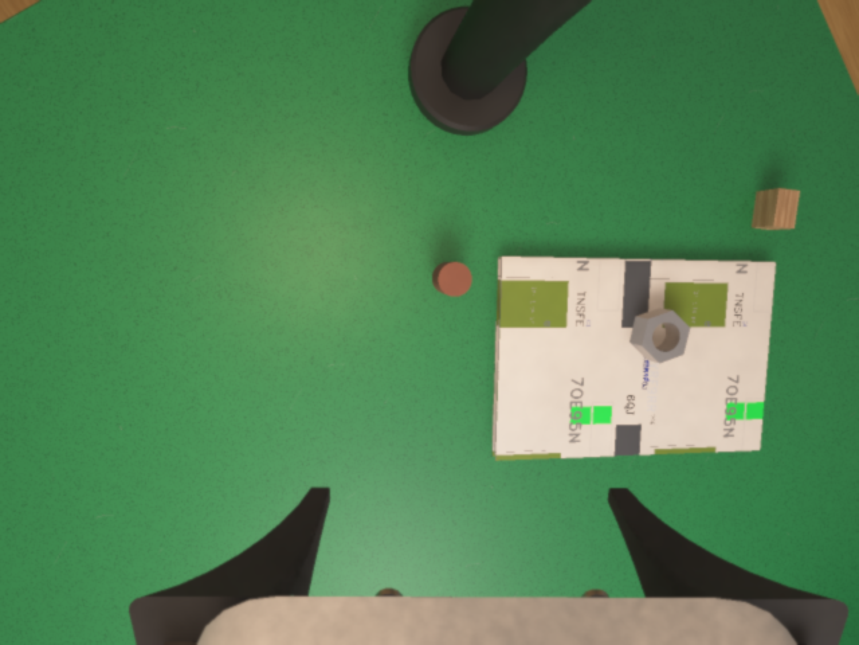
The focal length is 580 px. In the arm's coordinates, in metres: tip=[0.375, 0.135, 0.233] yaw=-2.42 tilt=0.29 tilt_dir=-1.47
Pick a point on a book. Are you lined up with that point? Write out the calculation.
Book: at (604, 380)
Spot straight below the gripper: (379, 336)
Offset right in the image ≈ 0.189 m
Offset up in the image ≈ -0.041 m
Image right, in the arm's axes = (cos(yaw), sin(yaw)) = (cos(-2.42), sin(-2.42)) = (-0.751, -0.661)
Image up, in the arm's axes = (-sin(yaw), cos(yaw)) = (0.661, -0.751)
Move = offset right × image right + offset up × image up = 0.189 × (-0.751, -0.661) + (-0.041) × (0.661, -0.751) = (-0.169, -0.094) m
New position = tip + move = (0.375, 0.135) + (-0.169, -0.094) = (0.206, 0.041) m
Length of the move = √((-0.169)² + (-0.094)²) = 0.193 m
Lined up (within 0.02 m)? 0.193 ≥ 0.02, so no
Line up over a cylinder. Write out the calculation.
Cylinder: at (451, 278)
Spot straight below the gripper: (379, 336)
Offset right in the image ≈ 0.053 m
Offset up in the image ≈ 0.047 m
Image right, in the arm's axes = (cos(yaw), sin(yaw)) = (cos(-2.42), sin(-2.42)) = (-0.751, -0.661)
Image up, in the arm's axes = (-sin(yaw), cos(yaw)) = (0.661, -0.751)
Move = offset right × image right + offset up × image up = 0.053 × (-0.751, -0.661) + 0.047 × (0.661, -0.751) = (-0.009, -0.070) m
New position = tip + move = (0.375, 0.135) + (-0.009, -0.070) = (0.366, 0.065) m
Length of the move = √((-0.009)² + (-0.070)²) = 0.071 m
Lined up already (within 0.02 m)? 0.071 ≥ 0.02, so no
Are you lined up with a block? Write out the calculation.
Block: at (775, 208)
Spot straight below the gripper: (379, 336)
Offset right in the image ≈ 0.328 m
Offset up in the image ≈ 0.102 m
Image right, in the arm's axes = (cos(yaw), sin(yaw)) = (cos(-2.42), sin(-2.42)) = (-0.751, -0.661)
Image up, in the arm's axes = (-sin(yaw), cos(yaw)) = (0.661, -0.751)
Move = offset right × image right + offset up × image up = 0.328 × (-0.751, -0.661) + 0.102 × (0.661, -0.751) = (-0.179, -0.293) m
New position = tip + move = (0.375, 0.135) + (-0.179, -0.293) = (0.196, -0.158) m
Length of the move = √((-0.179)² + (-0.293)²) = 0.343 m
Lined up (within 0.02 m)? 0.343 ≥ 0.02, so no
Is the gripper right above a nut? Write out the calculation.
Nut: at (670, 340)
Spot straight below the gripper: (379, 336)
Offset right in the image ≈ 0.241 m
Offset up in the image ≈ -0.007 m
Image right, in the arm's axes = (cos(yaw), sin(yaw)) = (cos(-2.42), sin(-2.42)) = (-0.751, -0.661)
Image up, in the arm's axes = (-sin(yaw), cos(yaw)) = (0.661, -0.751)
Move = offset right × image right + offset up × image up = 0.241 × (-0.751, -0.661) + (-0.007) × (0.661, -0.751) = (-0.186, -0.154) m
New position = tip + move = (0.375, 0.135) + (-0.186, -0.154) = (0.189, -0.019) m
Length of the move = √((-0.186)² + (-0.154)²) = 0.241 m
Lined up (within 0.02 m)? 0.241 ≥ 0.02, so no
